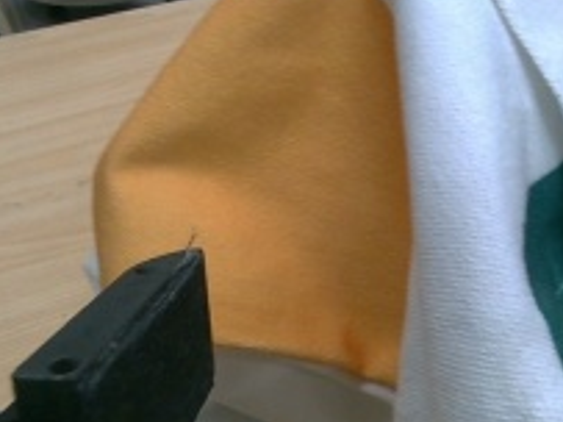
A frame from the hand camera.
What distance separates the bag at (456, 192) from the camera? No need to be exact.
98 millimetres.
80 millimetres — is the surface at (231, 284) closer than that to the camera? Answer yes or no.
No.
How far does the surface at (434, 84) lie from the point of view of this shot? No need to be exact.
109 millimetres.
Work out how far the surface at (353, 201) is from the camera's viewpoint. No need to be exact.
159 millimetres.
